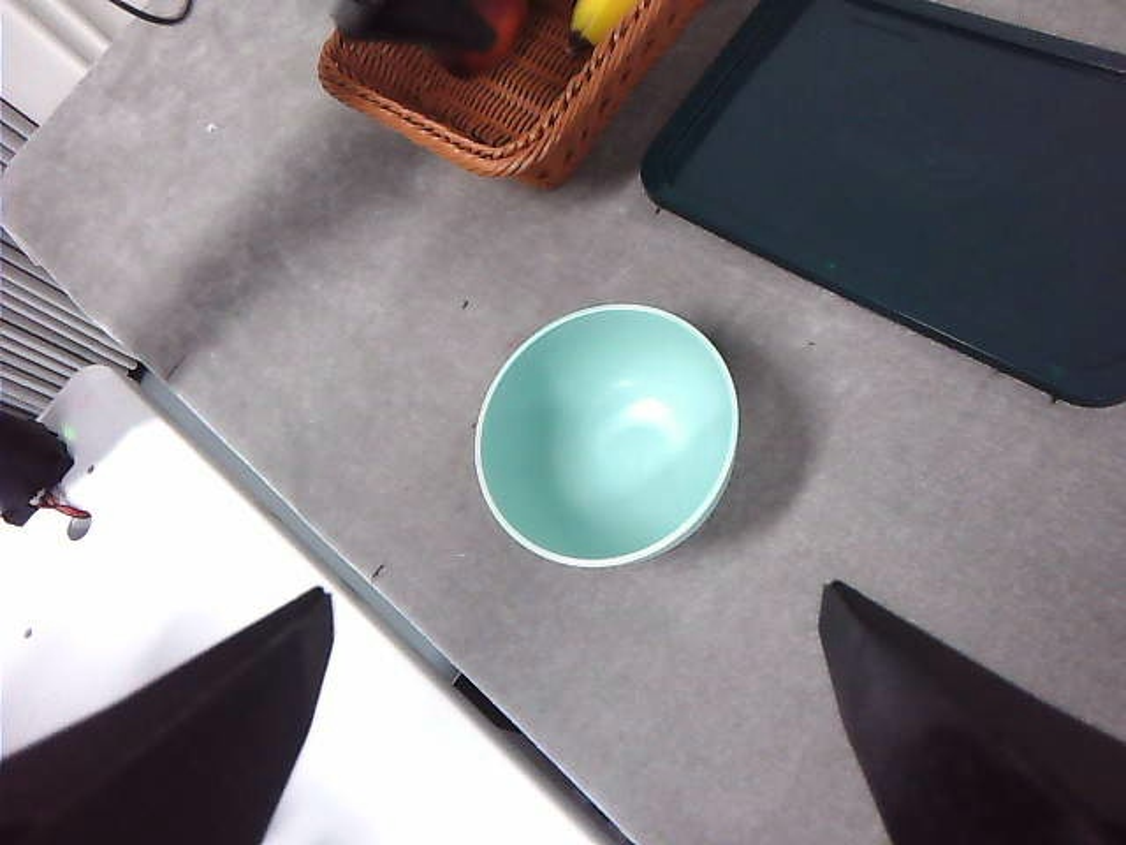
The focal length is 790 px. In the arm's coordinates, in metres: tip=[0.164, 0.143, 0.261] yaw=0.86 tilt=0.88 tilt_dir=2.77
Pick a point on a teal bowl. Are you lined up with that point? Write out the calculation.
Teal bowl: at (607, 426)
Where the gripper would land if lowered vertically: (793, 728)
Error right in the image ≈ -0.074 m
Error up in the image ≈ 0.141 m
Image right, in the arm's axes = (cos(yaw), sin(yaw)) = (cos(0.86), sin(0.86)) = (0.652, 0.758)
Image up, in the arm's axes = (-sin(yaw), cos(yaw)) = (-0.758, 0.652)
Move = error right × image right + error up × image up = -0.074 × (0.652, 0.758) + 0.141 × (-0.758, 0.652) = (-0.155, 0.036) m
Goal = tip + move = (0.164, 0.143) + (-0.155, 0.036) = (0.009, 0.179) m
Length of the move = √((-0.155)² + 0.036²) = 0.159 m
Lined up (within 0.02 m)? 0.159 ≥ 0.02, so no
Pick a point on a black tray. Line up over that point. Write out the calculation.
Black tray: at (917, 154)
Where the gripper would land if lowered vertically: (793, 728)
Error right in the image ≈ 0.090 m
Error up in the image ≈ 0.263 m
Image right, in the arm's axes = (cos(yaw), sin(yaw)) = (cos(0.86), sin(0.86)) = (0.652, 0.758)
Image up, in the arm's axes = (-sin(yaw), cos(yaw)) = (-0.758, 0.652)
Move = error right × image right + error up × image up = 0.090 × (0.652, 0.758) + 0.263 × (-0.758, 0.652) = (-0.141, 0.240) m
Goal = tip + move = (0.164, 0.143) + (-0.141, 0.240) = (0.023, 0.383) m
Length of the move = √((-0.141)² + 0.240²) = 0.278 m
Lined up to begin with (within 0.02 m)? 0.278 ≥ 0.02, so no
